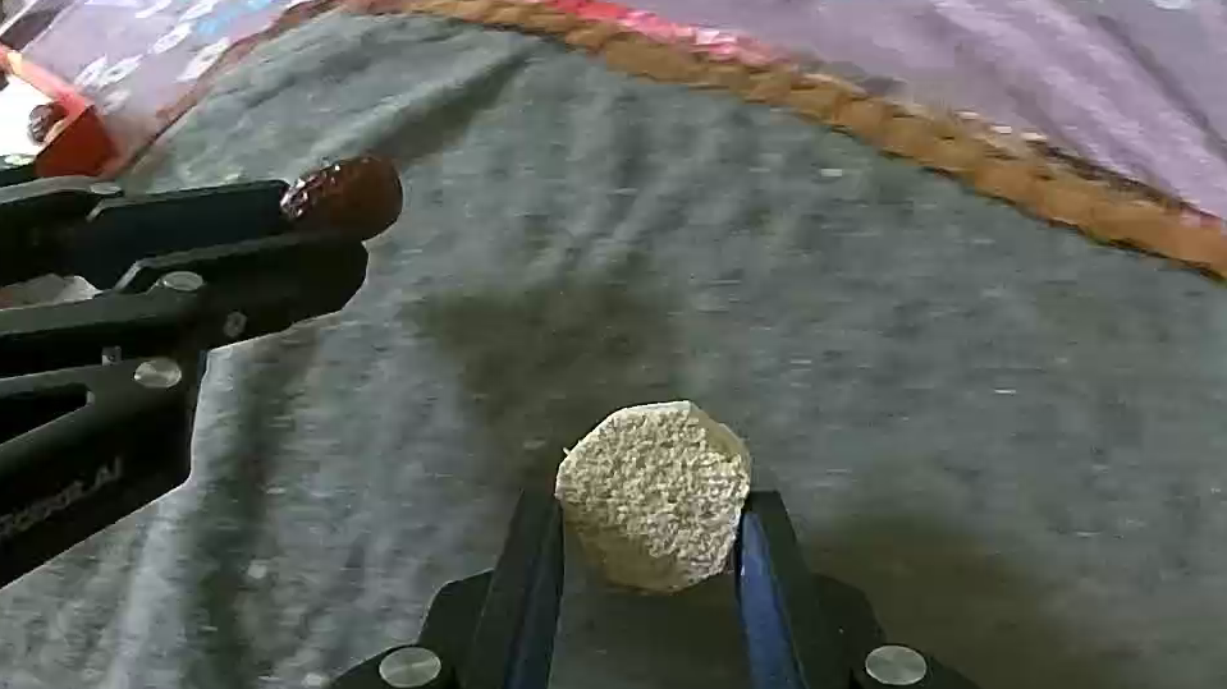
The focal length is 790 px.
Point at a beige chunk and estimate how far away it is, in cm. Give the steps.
Location: (651, 491)
Opposite edges: (607, 418), (719, 571)
Size in the image = √((719 - 607)² + (571 - 418)²) = 190 px
Real size ≈ 3.0 cm
Depth = focal length × real size / size in the image = 790 × 3.0 / 190 = 12.5 cm
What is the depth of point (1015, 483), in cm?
13.5
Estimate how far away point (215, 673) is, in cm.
13.3
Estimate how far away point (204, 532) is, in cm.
15.1
